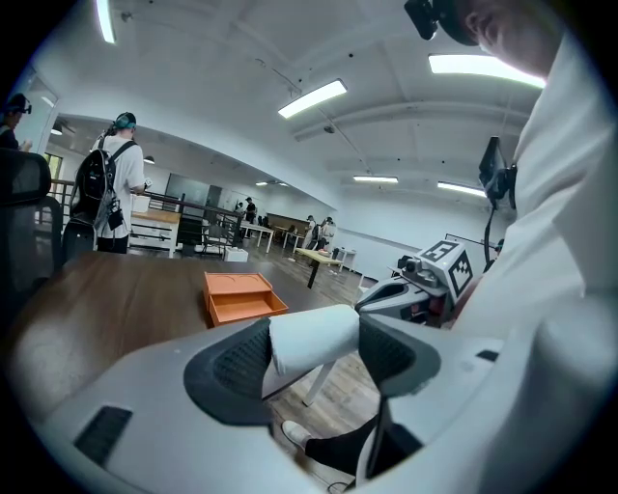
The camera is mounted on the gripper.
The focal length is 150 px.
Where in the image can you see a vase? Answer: Can't see any vase.
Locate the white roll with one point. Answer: x=312, y=338
